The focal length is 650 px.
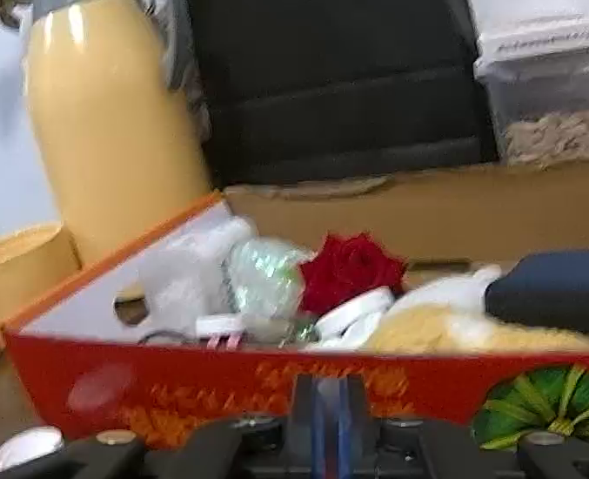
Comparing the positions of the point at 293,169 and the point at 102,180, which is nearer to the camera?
the point at 102,180

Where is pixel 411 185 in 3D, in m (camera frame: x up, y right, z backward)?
(0.037, 0.080, -0.438)

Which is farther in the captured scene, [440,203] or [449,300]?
[440,203]

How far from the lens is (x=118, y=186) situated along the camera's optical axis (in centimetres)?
50.9

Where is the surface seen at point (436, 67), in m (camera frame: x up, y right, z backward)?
(0.141, 0.116, -0.509)

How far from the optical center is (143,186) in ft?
1.687

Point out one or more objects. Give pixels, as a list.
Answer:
- dark blue pouch [574,297]

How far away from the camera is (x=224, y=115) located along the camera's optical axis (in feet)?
2.007

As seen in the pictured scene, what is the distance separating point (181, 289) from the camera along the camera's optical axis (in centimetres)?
38.3

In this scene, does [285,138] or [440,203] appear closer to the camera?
[440,203]

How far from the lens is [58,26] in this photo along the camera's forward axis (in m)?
0.488

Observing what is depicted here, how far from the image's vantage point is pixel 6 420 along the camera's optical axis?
37.9 centimetres

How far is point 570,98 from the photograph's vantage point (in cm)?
46.4

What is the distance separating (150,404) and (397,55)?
14.33 inches

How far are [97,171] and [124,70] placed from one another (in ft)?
0.275

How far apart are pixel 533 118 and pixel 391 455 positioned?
0.447m

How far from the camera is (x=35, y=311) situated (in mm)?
335

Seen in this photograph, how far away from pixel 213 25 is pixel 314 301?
1.139 ft
